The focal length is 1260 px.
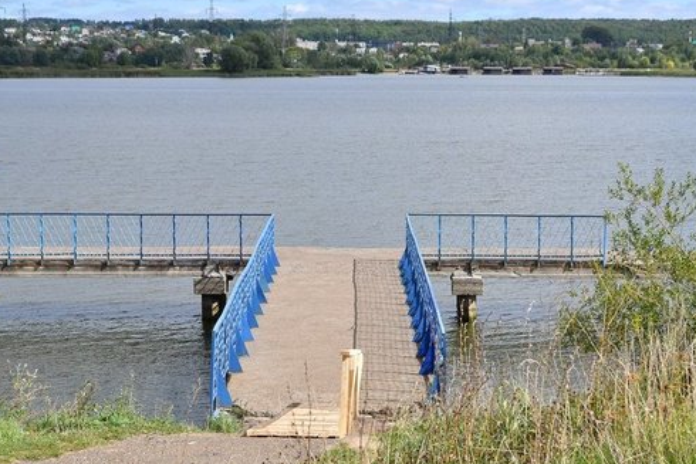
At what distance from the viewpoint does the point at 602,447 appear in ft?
23.6

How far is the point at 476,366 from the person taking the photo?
766 centimetres

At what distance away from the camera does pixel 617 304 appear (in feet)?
43.5

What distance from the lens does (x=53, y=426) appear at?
1373 centimetres

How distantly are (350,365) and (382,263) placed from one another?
62.1ft

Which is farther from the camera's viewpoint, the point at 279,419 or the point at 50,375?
the point at 50,375

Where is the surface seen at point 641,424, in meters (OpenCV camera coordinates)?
(1.65, 1.09, 7.10)

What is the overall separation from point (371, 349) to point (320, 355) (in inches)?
34.4

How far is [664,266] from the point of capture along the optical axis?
49.2 ft

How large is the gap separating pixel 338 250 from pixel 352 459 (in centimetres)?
2283

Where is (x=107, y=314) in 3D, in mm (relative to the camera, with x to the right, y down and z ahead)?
(-5921, 2026, 31165)

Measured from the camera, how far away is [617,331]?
43.7 feet

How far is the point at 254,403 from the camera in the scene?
17.3 metres

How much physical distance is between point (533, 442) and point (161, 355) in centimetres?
1986

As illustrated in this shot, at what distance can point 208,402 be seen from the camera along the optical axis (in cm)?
2122

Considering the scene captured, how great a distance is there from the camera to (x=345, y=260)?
95.9 feet

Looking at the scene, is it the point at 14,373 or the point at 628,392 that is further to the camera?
the point at 14,373

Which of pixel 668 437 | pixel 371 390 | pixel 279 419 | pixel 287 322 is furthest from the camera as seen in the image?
pixel 287 322

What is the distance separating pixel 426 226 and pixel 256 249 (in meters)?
19.1

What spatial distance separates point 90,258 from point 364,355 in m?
10.5

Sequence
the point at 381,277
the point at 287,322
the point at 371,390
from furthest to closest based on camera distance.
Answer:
the point at 381,277
the point at 287,322
the point at 371,390

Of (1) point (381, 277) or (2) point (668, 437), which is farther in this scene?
(1) point (381, 277)

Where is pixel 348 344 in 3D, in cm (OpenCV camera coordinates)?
(1, 183, 2065)
